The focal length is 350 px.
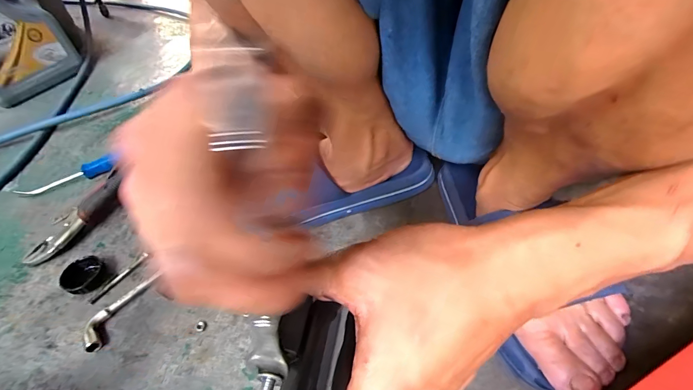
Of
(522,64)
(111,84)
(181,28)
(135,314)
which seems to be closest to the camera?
(522,64)

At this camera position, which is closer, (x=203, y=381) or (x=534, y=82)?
(x=534, y=82)

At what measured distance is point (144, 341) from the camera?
0.357 meters

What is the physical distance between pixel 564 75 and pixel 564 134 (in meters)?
0.075

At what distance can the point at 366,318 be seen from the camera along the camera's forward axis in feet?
0.508

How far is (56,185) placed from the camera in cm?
53.3

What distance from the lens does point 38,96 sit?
0.757 m

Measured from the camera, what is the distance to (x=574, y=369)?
26.6 centimetres

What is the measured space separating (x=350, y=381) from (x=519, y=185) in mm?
205

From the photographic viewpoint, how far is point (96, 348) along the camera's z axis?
35.4 centimetres

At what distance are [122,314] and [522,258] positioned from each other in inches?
16.21

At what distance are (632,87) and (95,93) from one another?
0.919 metres

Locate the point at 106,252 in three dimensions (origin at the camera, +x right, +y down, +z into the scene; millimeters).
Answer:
(-307, 74, 442)

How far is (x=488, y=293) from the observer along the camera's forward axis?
145mm

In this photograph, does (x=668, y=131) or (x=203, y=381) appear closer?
(x=668, y=131)

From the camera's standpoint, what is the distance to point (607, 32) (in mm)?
110

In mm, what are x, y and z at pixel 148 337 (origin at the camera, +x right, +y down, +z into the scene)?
(-206, 148, 360)

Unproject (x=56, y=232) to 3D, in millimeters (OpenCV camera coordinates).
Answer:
(-384, 50, 458)

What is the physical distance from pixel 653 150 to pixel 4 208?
0.735m

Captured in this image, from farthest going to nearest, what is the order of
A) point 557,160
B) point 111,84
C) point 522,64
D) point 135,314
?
point 111,84 > point 135,314 > point 557,160 > point 522,64

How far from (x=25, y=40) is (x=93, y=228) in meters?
0.561

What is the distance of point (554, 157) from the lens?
0.702 ft
